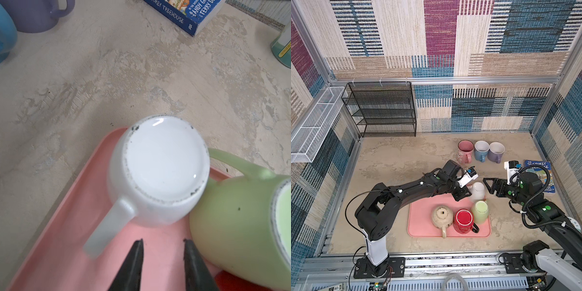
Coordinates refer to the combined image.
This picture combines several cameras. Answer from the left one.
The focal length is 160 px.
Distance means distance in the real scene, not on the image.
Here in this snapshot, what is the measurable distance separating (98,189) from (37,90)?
0.465ft

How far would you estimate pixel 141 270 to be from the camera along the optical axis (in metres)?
0.08

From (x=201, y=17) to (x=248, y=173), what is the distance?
282 mm

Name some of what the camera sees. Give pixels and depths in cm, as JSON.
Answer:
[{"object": "mug", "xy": [162, 164], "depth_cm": 9.3}]

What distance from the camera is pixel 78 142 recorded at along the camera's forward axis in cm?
20.2

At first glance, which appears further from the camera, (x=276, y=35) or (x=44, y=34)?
(x=276, y=35)

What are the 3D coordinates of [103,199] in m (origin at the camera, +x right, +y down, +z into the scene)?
(-0.043, 0.053, 0.181)

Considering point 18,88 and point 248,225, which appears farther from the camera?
point 18,88

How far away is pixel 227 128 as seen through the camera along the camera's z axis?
9.13 inches

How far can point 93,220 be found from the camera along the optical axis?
0.17 meters

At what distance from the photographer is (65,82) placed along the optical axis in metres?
0.23

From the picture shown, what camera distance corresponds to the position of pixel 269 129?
241mm

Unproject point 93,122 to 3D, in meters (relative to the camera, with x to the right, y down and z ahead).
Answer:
(-0.063, -0.027, 0.212)

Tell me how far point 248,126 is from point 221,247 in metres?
0.18

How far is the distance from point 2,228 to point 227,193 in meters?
0.20

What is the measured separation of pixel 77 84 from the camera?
228 millimetres

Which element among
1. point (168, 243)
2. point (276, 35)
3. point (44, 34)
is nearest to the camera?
point (168, 243)

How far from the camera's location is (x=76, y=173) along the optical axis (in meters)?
0.19
